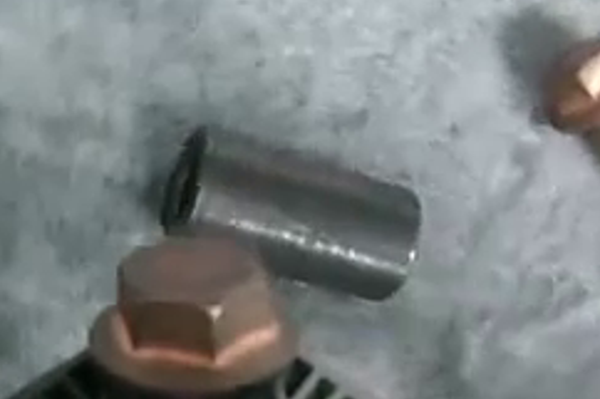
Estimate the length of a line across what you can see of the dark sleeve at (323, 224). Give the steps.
Real span ≈ 3.8 cm
Edges: (171, 174), (416, 255)
Apparent span = √((416 − 171)² + (255 − 174)²) = 258 px
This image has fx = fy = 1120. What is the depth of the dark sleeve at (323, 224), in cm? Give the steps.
Distance from the camera = focal length × real span / apparent span = 1120 × 3.8 / 258 = 16.5 cm
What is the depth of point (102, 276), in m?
0.161
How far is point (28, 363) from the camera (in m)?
0.155
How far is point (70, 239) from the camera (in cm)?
16.1
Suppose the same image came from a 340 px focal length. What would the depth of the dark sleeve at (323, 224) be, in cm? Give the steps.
Distance from the camera = focal length × real span / apparent span = 340 × 3.8 / 258 = 5.0 cm
